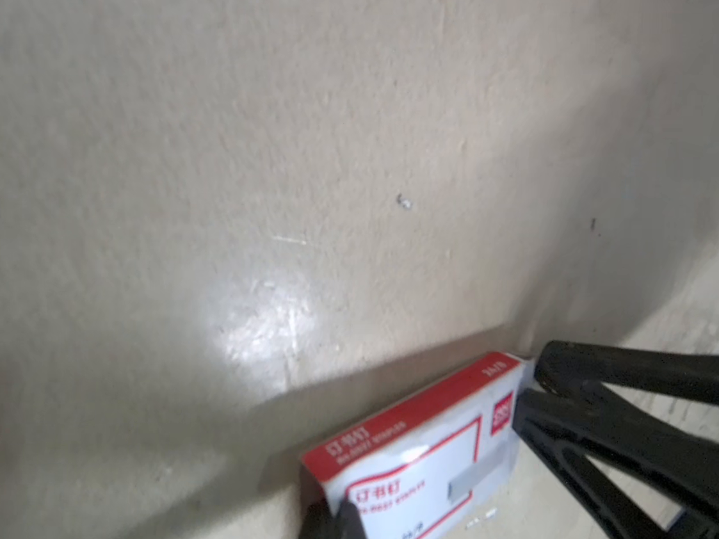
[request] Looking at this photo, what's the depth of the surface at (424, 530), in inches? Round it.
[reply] 4
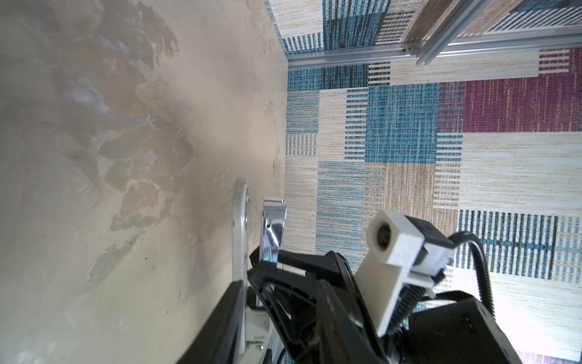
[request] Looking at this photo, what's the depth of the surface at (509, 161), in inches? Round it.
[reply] 21
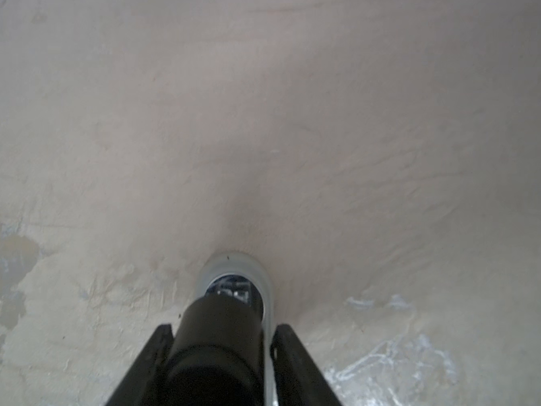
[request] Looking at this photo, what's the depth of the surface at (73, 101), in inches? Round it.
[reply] 5
